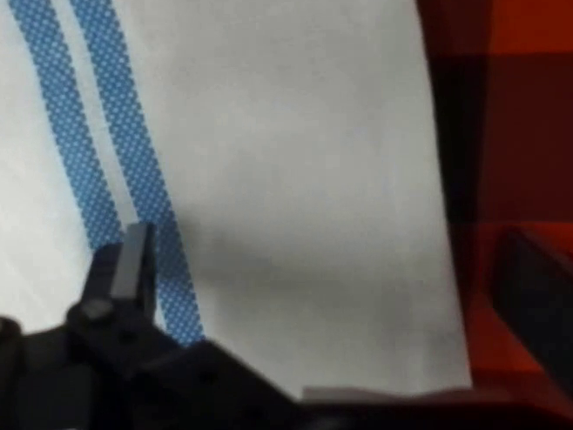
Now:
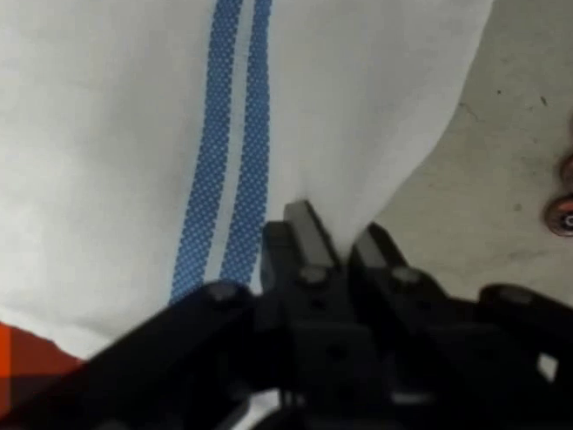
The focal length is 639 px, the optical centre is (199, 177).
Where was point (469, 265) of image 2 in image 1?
out of view
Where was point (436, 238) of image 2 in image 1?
out of view
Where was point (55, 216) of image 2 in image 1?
out of view
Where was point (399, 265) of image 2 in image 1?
on the gripper
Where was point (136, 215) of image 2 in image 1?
out of view
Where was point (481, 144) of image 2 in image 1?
out of view
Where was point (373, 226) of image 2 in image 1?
on the gripper
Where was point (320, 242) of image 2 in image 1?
on the gripper
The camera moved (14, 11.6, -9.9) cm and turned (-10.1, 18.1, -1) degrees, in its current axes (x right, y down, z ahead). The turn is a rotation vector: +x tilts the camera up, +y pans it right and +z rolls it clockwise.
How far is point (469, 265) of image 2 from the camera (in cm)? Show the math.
Match in image 1: out of view, so can't triangulate
Estimated depth ≈ 128.2 cm
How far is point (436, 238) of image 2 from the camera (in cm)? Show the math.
Match in image 1: out of view, so can't triangulate
Estimated depth ≈ 124.7 cm
